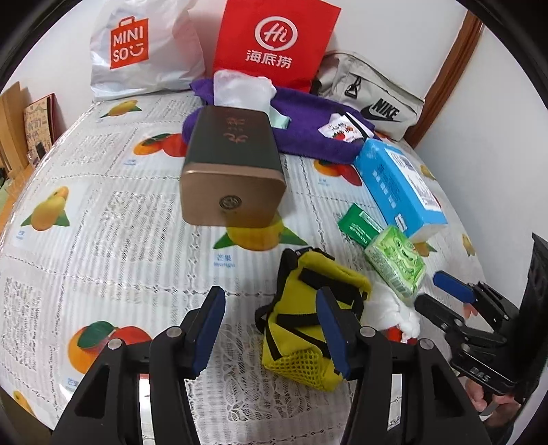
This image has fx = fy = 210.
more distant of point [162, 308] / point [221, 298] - point [162, 308]
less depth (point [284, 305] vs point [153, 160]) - point [284, 305]
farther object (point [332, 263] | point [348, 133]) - point [348, 133]
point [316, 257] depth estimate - 168 mm
